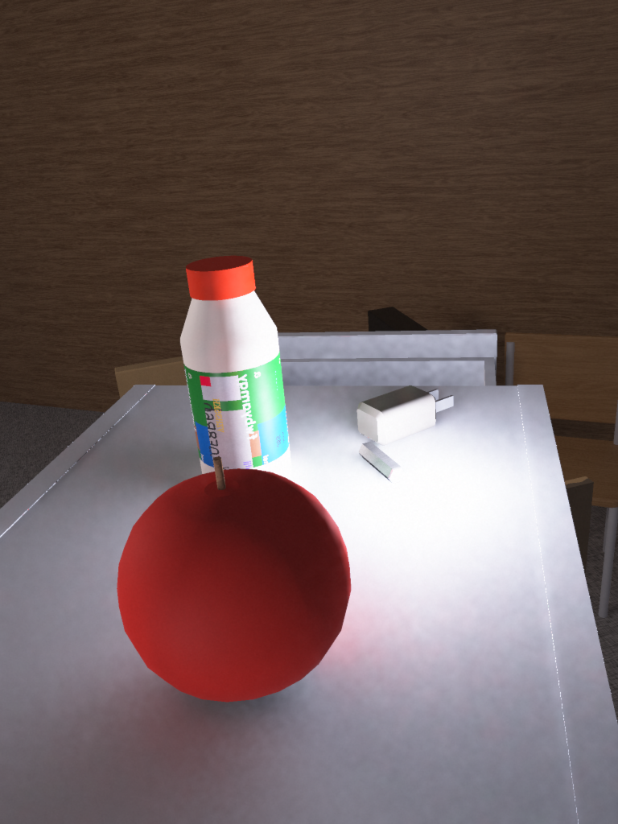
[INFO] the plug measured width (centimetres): 2.6
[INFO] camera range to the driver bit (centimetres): 35.1
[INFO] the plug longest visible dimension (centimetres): 5.8
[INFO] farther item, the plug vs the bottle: plug
